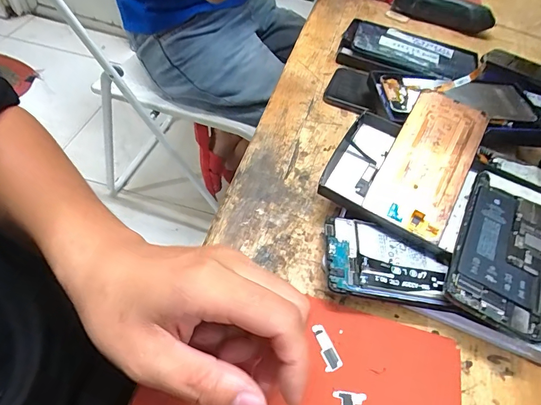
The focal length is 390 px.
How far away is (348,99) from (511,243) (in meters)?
0.23

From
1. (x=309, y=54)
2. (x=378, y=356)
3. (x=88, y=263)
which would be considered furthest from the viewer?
(x=309, y=54)

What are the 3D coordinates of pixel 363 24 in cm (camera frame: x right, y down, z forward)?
(12.4, -23.8, 50.9)

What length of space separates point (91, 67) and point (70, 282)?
5.424 ft

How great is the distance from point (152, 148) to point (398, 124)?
1.08 metres

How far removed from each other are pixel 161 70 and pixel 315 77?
45.4 cm

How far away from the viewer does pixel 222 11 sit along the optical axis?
772mm

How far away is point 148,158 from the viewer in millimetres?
1303

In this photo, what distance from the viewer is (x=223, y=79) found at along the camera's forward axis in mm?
781

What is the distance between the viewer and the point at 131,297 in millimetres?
200

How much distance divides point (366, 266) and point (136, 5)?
679 mm

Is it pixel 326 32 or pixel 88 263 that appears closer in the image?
pixel 88 263

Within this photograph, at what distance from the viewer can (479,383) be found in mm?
268

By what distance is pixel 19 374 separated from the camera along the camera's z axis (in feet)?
0.99

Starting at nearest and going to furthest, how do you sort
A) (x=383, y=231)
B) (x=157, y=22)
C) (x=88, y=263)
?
(x=88, y=263), (x=383, y=231), (x=157, y=22)

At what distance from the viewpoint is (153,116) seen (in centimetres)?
87.4

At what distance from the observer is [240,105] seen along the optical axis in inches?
31.60

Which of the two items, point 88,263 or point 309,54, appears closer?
point 88,263

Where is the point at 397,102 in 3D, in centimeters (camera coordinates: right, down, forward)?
(13.3, -10.5, 40.2)

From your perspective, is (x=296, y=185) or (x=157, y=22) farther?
(x=157, y=22)

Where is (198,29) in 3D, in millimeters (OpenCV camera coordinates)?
(-137, -332, 740)

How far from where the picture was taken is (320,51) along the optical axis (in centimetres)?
50.7

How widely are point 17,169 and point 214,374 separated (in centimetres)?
22.5
